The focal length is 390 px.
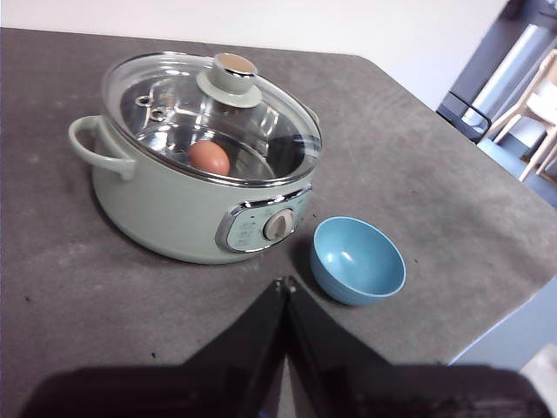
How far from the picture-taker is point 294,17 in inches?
38.05

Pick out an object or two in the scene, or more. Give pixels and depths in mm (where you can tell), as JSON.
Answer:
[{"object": "egg", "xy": [209, 158], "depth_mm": 456}, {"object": "closed lid", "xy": [174, 105]}]

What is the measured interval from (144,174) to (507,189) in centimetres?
78.8

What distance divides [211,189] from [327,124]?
0.494 meters

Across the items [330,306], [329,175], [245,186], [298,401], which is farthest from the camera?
[329,175]

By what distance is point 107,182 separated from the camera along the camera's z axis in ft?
1.300

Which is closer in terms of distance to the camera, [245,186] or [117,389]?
[117,389]

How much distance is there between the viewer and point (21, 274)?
36.9 centimetres

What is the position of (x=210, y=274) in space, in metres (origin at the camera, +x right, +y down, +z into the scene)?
(-0.084, 0.073, 0.441)

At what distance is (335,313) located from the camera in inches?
18.16

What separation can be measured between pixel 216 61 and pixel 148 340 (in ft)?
0.906

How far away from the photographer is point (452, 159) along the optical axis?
0.875 meters

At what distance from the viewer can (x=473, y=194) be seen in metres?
0.789

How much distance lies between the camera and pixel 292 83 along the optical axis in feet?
2.877

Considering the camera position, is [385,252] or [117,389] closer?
[117,389]

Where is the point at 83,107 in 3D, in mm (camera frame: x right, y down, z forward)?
(-292, -148, 575)

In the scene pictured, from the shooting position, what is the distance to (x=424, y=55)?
138.1 cm

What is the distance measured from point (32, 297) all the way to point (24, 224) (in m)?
0.091
